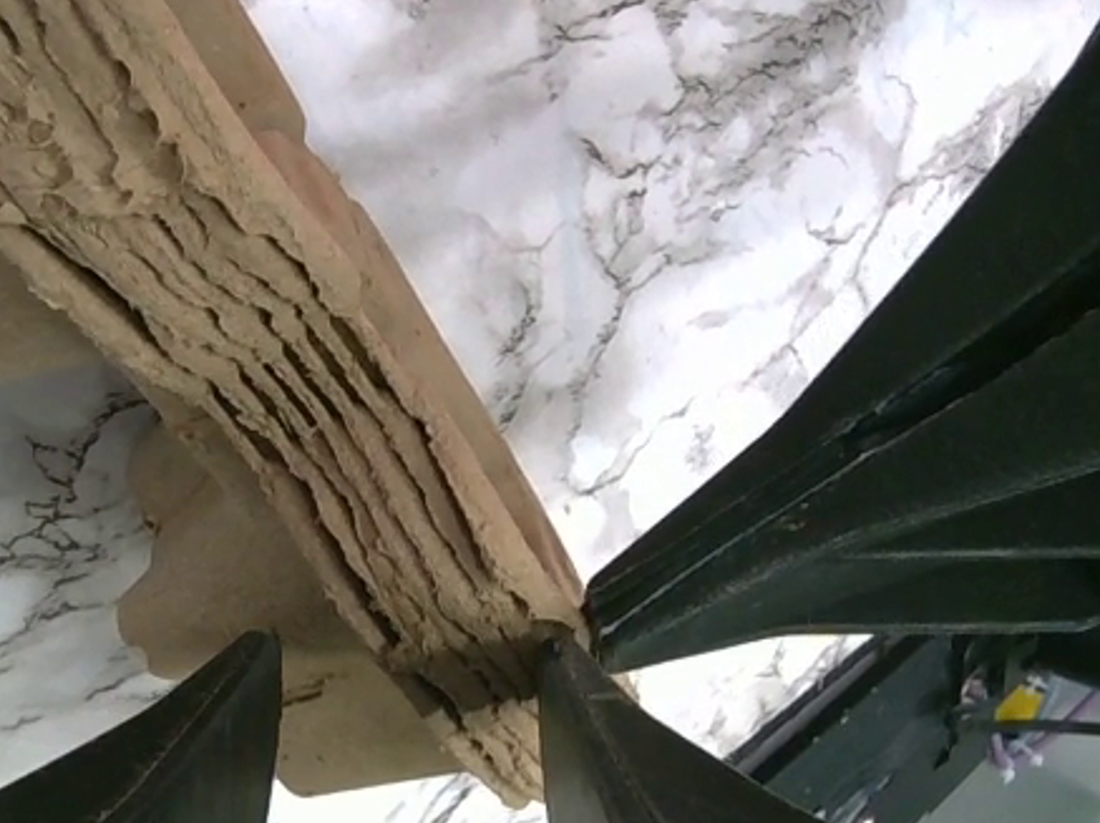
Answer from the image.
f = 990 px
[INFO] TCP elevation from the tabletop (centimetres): 8.7
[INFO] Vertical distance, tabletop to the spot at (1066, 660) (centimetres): 3.3
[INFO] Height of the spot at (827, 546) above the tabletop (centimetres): 13.3
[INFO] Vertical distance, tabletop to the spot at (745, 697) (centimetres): 0.0
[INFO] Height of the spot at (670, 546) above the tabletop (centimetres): 11.3
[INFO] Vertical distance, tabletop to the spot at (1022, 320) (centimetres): 14.6
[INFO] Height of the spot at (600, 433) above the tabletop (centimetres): 0.0
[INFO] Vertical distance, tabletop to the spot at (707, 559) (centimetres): 11.8
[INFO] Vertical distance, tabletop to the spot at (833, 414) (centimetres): 12.9
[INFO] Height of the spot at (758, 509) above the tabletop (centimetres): 12.3
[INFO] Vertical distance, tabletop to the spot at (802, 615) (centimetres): 12.2
